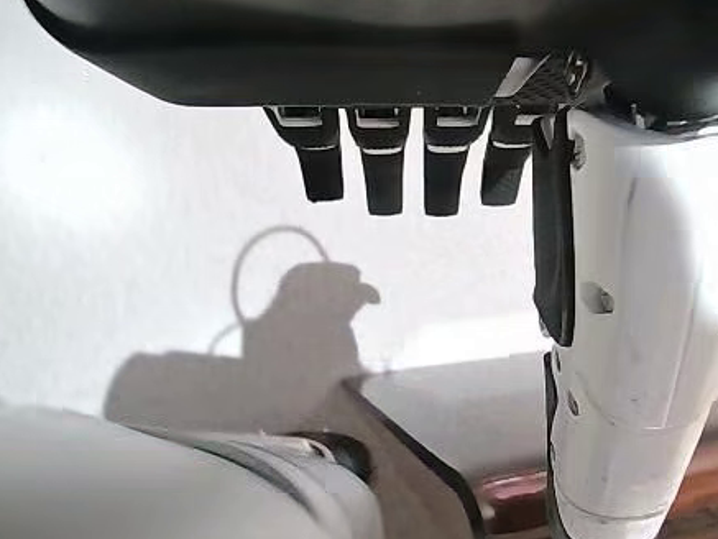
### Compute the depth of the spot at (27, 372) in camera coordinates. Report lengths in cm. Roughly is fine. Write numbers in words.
fifty-five centimetres

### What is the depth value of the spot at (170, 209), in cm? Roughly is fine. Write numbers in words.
fifty-nine centimetres

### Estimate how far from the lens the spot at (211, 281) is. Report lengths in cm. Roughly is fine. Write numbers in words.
fifty-eight centimetres

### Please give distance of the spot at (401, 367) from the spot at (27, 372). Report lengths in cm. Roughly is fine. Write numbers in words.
thirty-six centimetres

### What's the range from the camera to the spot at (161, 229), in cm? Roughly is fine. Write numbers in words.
fifty-eight centimetres

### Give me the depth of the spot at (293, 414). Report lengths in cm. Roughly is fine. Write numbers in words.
fifty-eight centimetres

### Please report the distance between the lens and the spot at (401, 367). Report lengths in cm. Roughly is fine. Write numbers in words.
sixty centimetres

